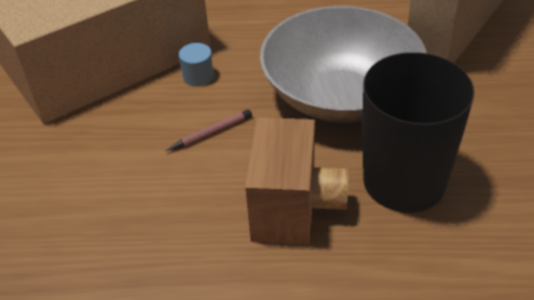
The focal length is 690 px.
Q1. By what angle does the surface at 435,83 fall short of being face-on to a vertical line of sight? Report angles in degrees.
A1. 88°

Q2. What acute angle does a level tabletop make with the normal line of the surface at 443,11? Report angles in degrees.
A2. 0°

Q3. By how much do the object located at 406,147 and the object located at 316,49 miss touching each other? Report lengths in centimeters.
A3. 0.7 centimeters

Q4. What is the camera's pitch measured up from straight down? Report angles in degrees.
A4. 44°

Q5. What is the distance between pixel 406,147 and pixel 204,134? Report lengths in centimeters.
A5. 19.7 centimeters

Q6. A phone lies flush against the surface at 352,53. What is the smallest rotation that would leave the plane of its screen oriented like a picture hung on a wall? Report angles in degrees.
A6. 50°

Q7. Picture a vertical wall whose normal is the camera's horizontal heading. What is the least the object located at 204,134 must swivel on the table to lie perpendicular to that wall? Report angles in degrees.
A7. 61°

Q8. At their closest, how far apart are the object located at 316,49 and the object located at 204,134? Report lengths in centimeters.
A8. 3.1 centimeters

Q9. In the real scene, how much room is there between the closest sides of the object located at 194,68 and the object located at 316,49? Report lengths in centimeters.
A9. 5.5 centimeters

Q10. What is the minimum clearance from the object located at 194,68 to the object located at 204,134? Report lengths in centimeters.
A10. 5.8 centimeters

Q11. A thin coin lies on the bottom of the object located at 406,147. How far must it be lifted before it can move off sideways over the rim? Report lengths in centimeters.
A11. 10.1 centimeters

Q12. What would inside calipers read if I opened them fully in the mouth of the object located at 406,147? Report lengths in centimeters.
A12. 7.9 centimeters

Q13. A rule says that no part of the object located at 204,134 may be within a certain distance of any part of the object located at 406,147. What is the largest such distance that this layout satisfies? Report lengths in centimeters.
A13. 11.7 centimeters

